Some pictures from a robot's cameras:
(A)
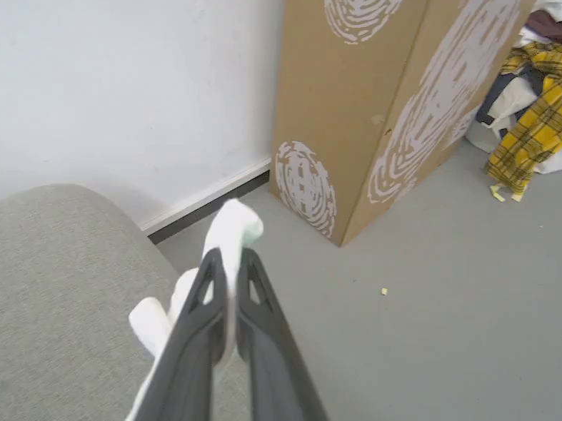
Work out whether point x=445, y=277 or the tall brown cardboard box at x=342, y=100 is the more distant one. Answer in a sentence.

In this photo, of point x=445, y=277 and the tall brown cardboard box at x=342, y=100, the more distant one is point x=445, y=277.

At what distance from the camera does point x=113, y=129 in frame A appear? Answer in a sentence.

The camera is separated from point x=113, y=129 in frame A by 0.554 m.

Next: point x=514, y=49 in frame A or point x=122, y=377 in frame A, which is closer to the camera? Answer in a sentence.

Out of point x=514, y=49 in frame A and point x=122, y=377 in frame A, closest to the camera is point x=122, y=377 in frame A.

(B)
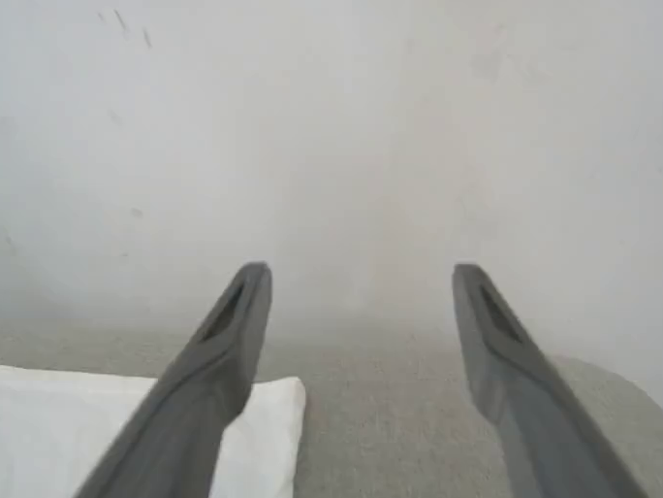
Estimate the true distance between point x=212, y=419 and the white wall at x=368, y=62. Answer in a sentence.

The distance separating point x=212, y=419 and the white wall at x=368, y=62 is roughly 0.333 m.

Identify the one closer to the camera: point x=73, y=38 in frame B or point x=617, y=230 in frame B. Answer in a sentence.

Of point x=73, y=38 in frame B and point x=617, y=230 in frame B, the camera is closer to point x=73, y=38 in frame B.

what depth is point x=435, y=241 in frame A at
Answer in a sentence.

Relative to the camera, point x=435, y=241 in frame A sits at a depth of 0.847 m.

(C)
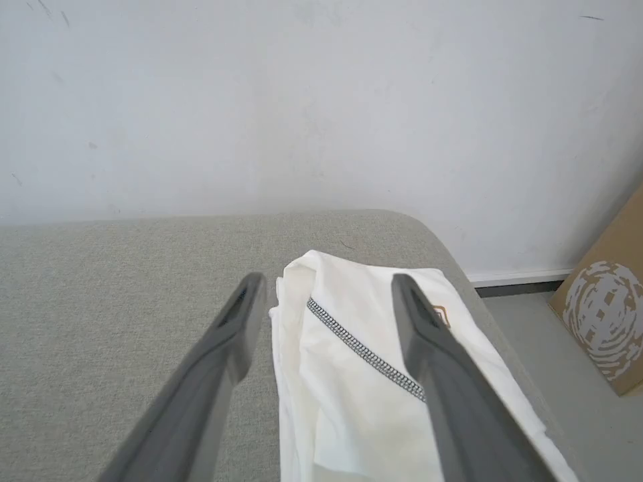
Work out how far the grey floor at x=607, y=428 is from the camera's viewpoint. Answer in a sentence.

From the look of it, the grey floor at x=607, y=428 is 0.562 m from the camera.

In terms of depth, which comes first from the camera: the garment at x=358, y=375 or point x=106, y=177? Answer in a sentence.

From the camera's viewpoint, the closer of the garment at x=358, y=375 and point x=106, y=177 is the garment at x=358, y=375.

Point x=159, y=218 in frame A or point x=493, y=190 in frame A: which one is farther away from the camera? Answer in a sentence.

Of the pair point x=159, y=218 in frame A and point x=493, y=190 in frame A, the one farther out is point x=493, y=190 in frame A.

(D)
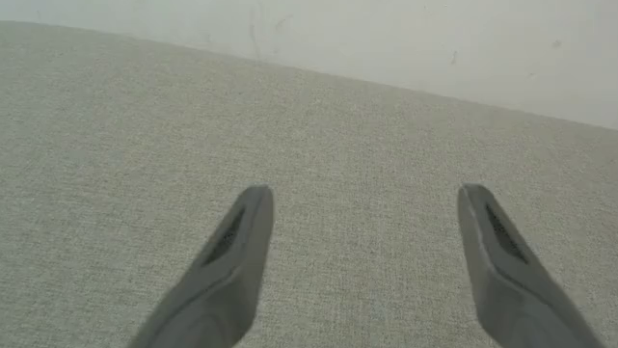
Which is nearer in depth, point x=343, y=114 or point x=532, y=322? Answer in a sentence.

Comparing how far point x=343, y=114 and point x=532, y=322 are from the camera, the nearer is point x=532, y=322.

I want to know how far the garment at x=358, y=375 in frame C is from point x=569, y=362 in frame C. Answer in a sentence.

The straight-line distance between the garment at x=358, y=375 in frame C and point x=569, y=362 in frame C is 0.682 m.

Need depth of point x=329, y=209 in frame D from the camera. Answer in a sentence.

Measured from the camera, point x=329, y=209 in frame D is 0.288 m away.

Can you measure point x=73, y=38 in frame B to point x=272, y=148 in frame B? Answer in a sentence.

Point x=272, y=148 in frame B lies at a distance from point x=73, y=38 in frame B of about 0.171 m.

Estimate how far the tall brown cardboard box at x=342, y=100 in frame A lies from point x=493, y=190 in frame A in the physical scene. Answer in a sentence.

Between point x=493, y=190 in frame A and the tall brown cardboard box at x=342, y=100 in frame A, the distance is 0.568 m.

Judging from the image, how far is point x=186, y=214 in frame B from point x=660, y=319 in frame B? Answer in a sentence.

The 3D distance between point x=186, y=214 in frame B and point x=660, y=319 in frame B comes to 0.495 m.

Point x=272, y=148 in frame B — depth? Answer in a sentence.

Relative to the camera, point x=272, y=148 in frame B sits at a depth of 0.405 m.

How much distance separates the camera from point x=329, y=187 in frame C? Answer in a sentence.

From where the picture was taken, point x=329, y=187 in frame C is about 0.540 m away.

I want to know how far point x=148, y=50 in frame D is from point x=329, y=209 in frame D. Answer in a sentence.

The straight-line distance between point x=148, y=50 in frame D and point x=329, y=209 in frame D is 0.279 m.

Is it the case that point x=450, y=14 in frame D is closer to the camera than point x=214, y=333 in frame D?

Nope

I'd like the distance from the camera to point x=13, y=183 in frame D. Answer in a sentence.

The distance between the lens and point x=13, y=183 in frame D is 0.286 m.

